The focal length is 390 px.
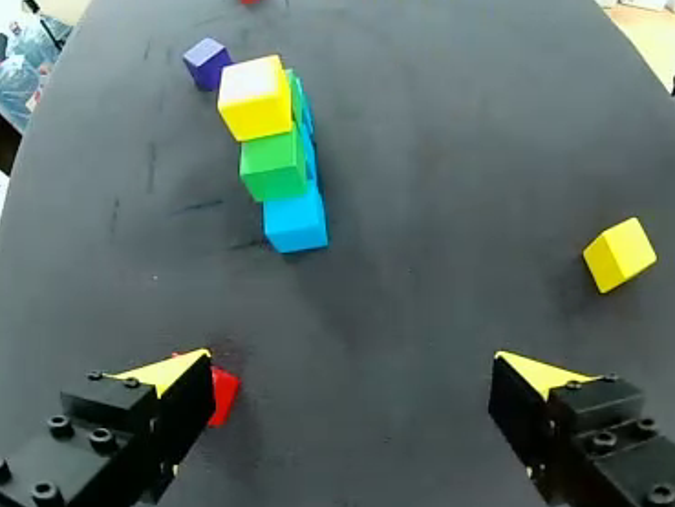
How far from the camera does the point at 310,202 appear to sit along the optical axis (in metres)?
0.208

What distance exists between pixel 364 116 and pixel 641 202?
0.696 ft

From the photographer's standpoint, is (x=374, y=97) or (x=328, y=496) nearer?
(x=328, y=496)

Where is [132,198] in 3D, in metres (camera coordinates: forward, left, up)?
(0.267, 0.160, 0.039)

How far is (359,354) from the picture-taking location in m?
0.205

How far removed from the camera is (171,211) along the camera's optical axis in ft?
0.844

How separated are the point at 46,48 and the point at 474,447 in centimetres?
228.0

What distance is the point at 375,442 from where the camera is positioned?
0.186 meters

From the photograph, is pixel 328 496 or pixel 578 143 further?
pixel 578 143

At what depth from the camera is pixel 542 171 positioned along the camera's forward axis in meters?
0.227

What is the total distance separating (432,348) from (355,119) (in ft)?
0.539

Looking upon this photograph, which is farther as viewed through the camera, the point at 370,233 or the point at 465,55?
the point at 465,55

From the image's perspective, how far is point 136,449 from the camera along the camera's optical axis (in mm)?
63

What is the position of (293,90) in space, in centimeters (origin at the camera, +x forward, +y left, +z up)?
(21.3, 2.7, 9.6)

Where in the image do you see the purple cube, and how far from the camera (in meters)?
[205,57], 0.272 meters

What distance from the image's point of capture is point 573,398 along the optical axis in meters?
0.065

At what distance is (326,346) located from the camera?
0.209 meters

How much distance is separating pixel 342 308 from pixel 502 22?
29.2 centimetres
